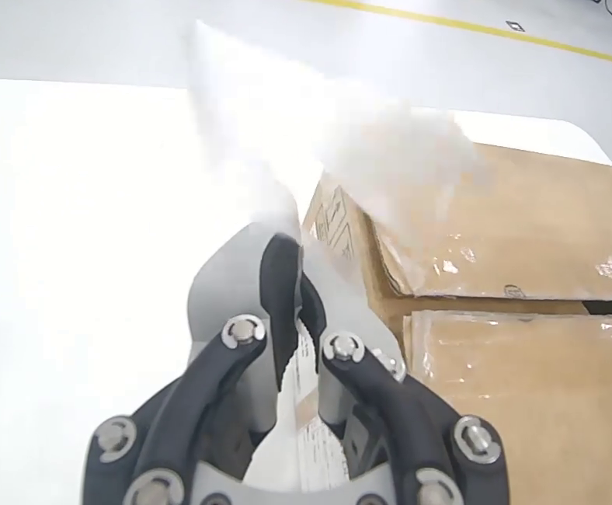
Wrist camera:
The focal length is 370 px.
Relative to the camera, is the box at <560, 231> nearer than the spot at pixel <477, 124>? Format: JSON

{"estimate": true}

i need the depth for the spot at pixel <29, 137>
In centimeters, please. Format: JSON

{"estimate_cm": 34.3}

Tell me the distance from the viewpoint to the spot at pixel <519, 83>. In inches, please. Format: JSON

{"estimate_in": 84.8}

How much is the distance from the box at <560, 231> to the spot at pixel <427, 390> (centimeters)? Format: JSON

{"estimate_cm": 16.8}

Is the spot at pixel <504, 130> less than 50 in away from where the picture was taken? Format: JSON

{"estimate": true}

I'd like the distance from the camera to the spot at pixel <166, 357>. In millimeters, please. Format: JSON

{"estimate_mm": 276}

